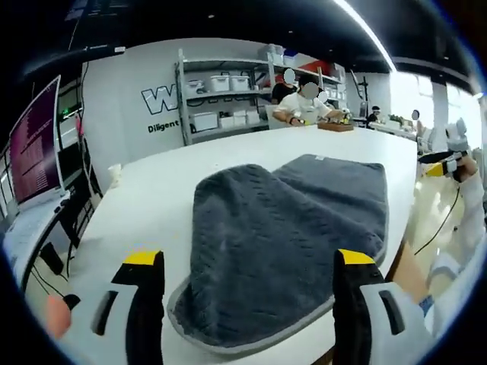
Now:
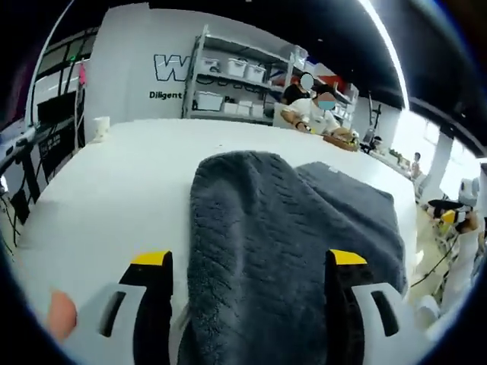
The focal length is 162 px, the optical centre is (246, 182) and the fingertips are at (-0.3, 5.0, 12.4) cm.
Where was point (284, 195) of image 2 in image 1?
[261, 193]
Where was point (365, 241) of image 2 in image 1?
[331, 217]
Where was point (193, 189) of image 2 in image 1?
[193, 206]
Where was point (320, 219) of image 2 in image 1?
[290, 206]
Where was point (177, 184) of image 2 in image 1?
[183, 205]
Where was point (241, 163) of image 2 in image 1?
[223, 179]
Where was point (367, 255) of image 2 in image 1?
[333, 229]
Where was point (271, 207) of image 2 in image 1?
[250, 206]
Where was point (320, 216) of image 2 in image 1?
[290, 204]
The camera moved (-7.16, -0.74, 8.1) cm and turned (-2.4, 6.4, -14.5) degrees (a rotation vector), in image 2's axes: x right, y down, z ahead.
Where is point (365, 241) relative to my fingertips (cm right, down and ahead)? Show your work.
Match in image 1: (331, 217)
Lens distortion: too large to triangulate
Estimated depth ≈ 17.1 cm
Right of the camera ≈ 16.9 cm
Down from the camera ≈ 8.4 cm
Offset = (right, down, depth) − fingertips = (16.9, 8.4, 17.1) − (-0.3, 5.0, 12.4) = (17.2, 3.4, 4.7) cm
Is that point where the fingertips would close? no
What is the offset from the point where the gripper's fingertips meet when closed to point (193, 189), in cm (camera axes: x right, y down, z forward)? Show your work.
Match in image 1: (193, 206)
Lens distortion: too large to triangulate
Estimated depth ≈ 21.9 cm
Right of the camera ≈ -7.4 cm
Down from the camera ≈ 1.1 cm
Offset = (right, down, depth) − fingertips = (-7.4, 1.1, 21.9) − (-0.3, 5.0, 12.4) = (-7.1, -3.9, 9.5) cm
Is that point where the fingertips would close? no
